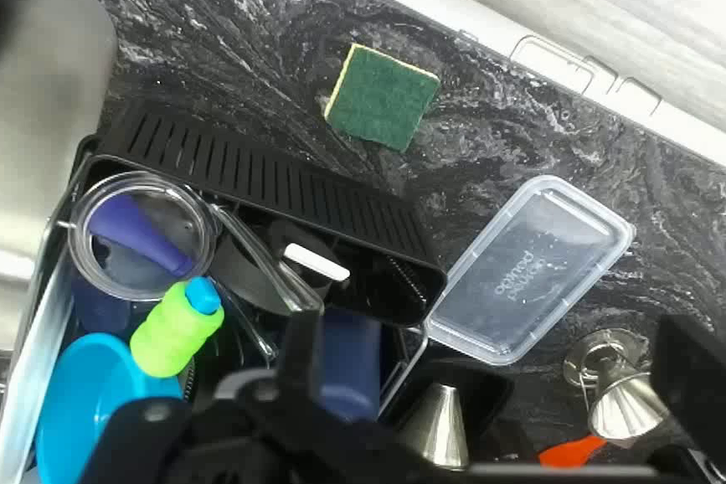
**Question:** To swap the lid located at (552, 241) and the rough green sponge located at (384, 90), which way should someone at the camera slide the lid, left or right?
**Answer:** left

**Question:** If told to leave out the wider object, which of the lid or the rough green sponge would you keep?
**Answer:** the rough green sponge

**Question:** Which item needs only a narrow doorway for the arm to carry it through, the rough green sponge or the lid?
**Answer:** the rough green sponge

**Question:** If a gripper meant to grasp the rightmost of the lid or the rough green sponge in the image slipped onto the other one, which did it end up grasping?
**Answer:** the rough green sponge

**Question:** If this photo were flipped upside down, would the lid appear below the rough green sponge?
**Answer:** no

